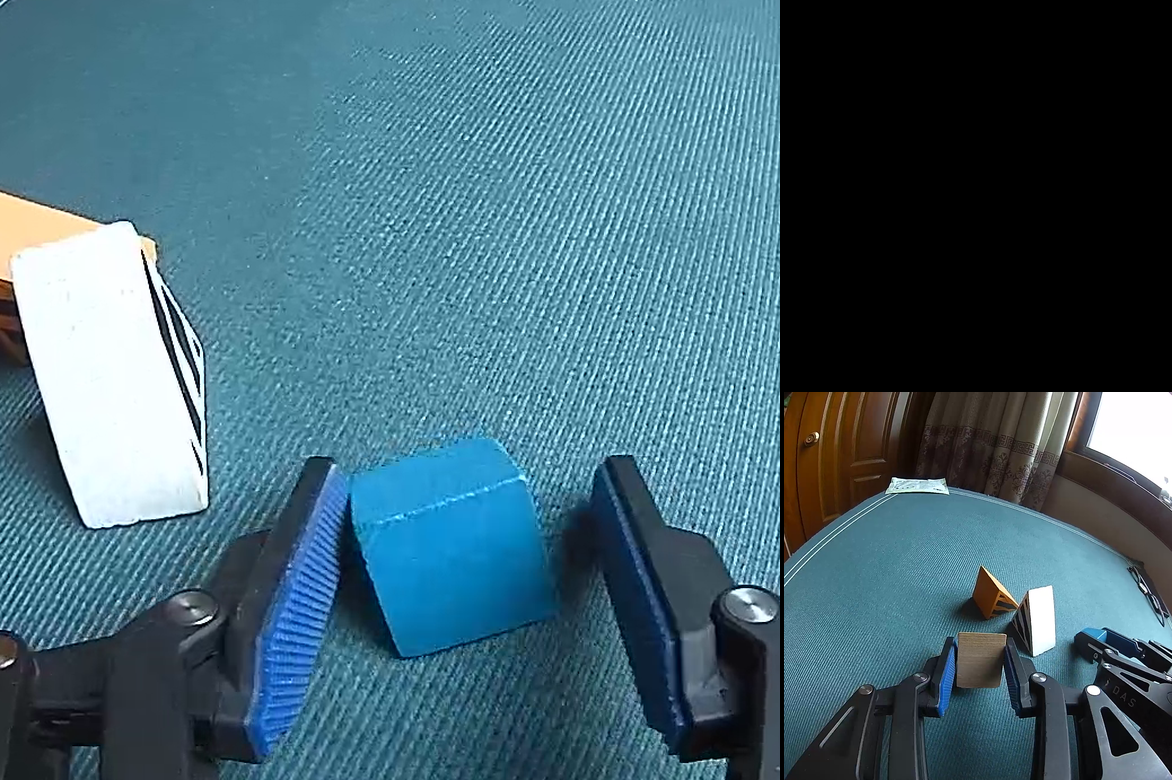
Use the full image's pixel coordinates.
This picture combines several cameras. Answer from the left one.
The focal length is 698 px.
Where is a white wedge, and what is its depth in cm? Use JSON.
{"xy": [110, 375], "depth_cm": 12.2}
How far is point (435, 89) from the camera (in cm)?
21.6
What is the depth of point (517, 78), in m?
0.218
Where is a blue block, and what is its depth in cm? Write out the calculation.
Position in the image: (453, 543)
Edge pixels: (364, 573), (540, 517)
Apparent span = √((540 - 364)² + (573 - 517)²) = 185 px
Real span ≈ 3.0 cm
Depth = focal length × real span / apparent span = 698 × 3.0 / 185 = 11.3 cm
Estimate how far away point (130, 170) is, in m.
0.199
